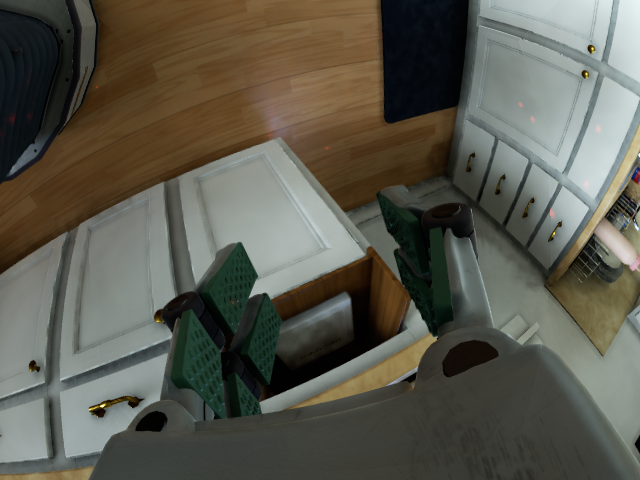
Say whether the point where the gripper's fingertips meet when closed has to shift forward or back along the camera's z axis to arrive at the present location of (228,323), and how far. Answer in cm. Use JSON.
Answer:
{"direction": "back", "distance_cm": 2.8}

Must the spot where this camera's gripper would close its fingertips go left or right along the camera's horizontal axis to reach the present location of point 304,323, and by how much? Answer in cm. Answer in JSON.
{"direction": "left", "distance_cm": 2.8}

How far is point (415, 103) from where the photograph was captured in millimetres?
1189

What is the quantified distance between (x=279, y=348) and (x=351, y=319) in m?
0.14

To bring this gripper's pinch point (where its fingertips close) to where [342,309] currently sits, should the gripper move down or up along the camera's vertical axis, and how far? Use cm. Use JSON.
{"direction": "down", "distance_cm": 10.2}

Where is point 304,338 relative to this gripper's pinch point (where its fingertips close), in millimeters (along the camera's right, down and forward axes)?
(-30, 159, 376)

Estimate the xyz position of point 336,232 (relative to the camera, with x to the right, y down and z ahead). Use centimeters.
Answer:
(3.4, -1.5, 60.6)

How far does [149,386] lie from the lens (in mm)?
411

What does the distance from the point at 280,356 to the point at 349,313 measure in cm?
15.3

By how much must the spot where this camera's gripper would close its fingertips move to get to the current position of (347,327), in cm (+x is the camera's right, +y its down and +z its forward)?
(5.1, 15.4, 42.8)

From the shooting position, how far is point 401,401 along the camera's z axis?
32mm

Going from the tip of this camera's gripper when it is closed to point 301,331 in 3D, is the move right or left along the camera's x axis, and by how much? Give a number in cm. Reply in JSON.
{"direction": "left", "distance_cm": 3.4}

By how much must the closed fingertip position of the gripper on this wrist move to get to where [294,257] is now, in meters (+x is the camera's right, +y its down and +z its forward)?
(-0.053, 0.018, 0.457)

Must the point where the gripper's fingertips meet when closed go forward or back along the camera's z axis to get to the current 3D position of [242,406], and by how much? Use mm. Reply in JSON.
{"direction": "back", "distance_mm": 46}

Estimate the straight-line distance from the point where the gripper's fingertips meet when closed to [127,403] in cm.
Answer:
51.0

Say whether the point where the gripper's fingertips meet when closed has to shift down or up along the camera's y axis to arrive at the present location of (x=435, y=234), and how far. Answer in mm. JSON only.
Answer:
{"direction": "up", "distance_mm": 18}

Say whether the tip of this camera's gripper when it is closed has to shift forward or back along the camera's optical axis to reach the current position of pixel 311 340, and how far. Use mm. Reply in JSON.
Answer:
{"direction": "forward", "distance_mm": 395}

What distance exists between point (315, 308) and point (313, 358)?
0.18 m

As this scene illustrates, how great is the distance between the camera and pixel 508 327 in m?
0.99

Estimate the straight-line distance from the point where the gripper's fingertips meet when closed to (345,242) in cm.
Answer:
46.1
